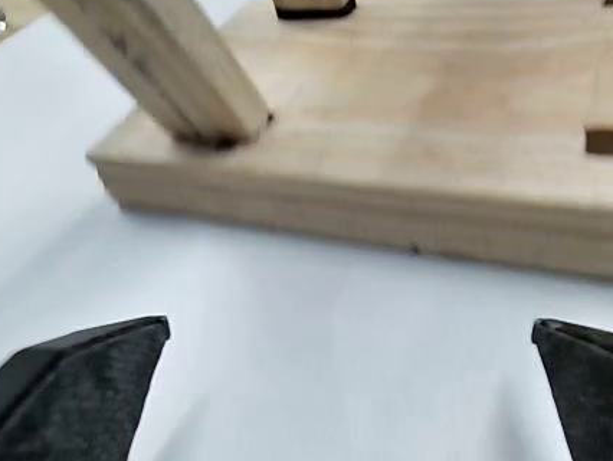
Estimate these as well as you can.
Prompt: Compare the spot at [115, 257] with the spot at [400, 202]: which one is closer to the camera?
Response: The spot at [400, 202]

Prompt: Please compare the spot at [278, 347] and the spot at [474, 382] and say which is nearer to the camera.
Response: The spot at [474, 382]

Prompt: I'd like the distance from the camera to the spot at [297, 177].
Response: 14.6 cm

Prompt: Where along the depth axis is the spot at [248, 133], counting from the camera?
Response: 16.5 cm

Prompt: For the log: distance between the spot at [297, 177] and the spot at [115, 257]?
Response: 8.8 cm

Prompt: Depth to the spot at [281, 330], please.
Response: 13.7 cm

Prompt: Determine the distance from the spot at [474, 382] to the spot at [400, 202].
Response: 5.7 cm

